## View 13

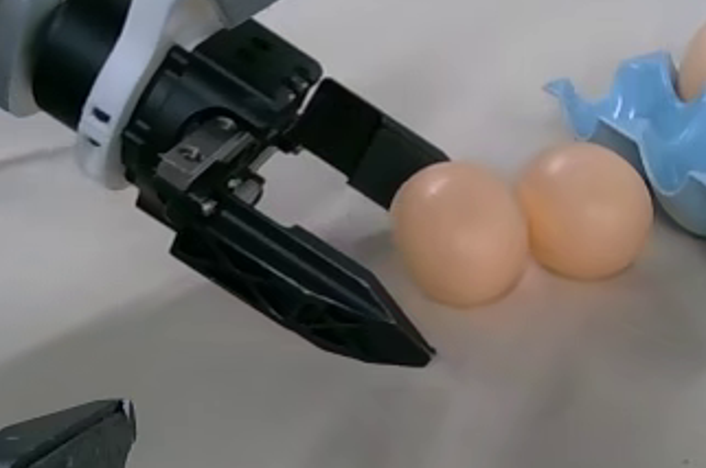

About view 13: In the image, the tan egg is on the right.
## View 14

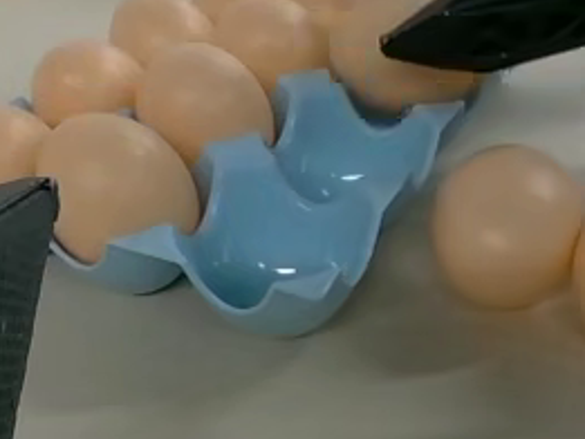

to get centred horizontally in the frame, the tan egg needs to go left.
